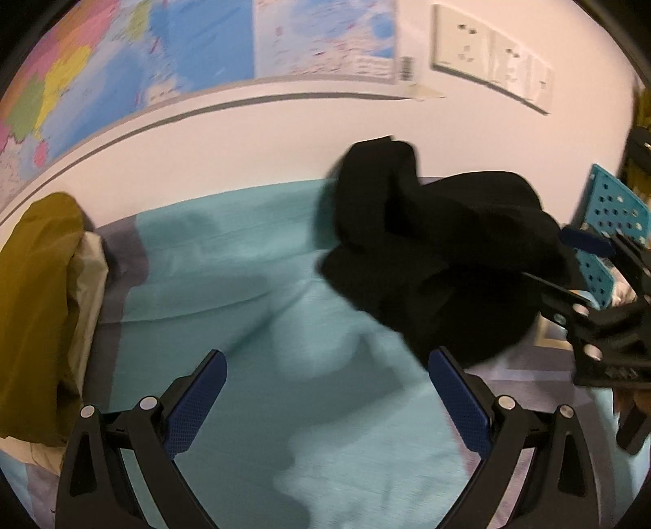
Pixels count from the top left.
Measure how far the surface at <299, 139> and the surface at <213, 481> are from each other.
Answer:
About 32.4 cm.
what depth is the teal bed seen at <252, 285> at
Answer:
I'd say 21.6 cm.
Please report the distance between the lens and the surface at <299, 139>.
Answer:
Roughly 25.3 cm from the viewpoint.
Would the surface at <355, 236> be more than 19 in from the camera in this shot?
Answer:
no
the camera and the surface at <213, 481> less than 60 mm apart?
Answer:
no
